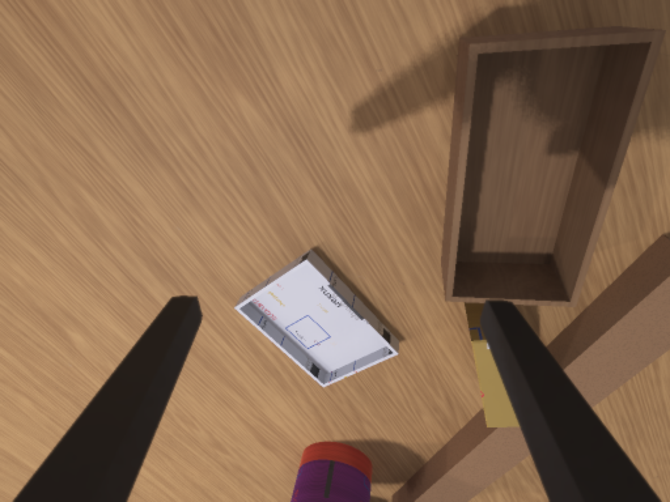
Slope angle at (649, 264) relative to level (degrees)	90
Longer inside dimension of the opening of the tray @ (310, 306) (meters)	0.08
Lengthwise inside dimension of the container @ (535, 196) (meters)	0.10
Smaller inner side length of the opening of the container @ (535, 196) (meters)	0.05
